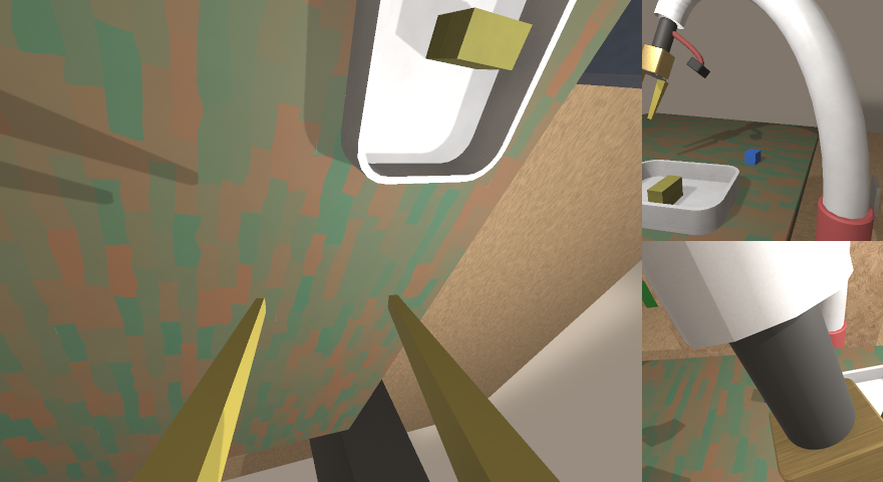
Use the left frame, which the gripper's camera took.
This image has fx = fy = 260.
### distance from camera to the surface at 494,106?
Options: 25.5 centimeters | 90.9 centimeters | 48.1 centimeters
25.5 centimeters

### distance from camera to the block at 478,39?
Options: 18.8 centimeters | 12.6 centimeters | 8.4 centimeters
18.8 centimeters

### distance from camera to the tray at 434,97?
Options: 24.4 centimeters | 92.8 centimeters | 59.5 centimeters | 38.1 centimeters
24.4 centimeters

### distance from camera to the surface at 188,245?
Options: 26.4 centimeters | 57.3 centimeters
26.4 centimeters

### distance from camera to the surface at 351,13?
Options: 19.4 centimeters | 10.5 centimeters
19.4 centimeters

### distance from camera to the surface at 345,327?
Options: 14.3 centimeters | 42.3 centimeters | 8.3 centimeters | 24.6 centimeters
42.3 centimeters

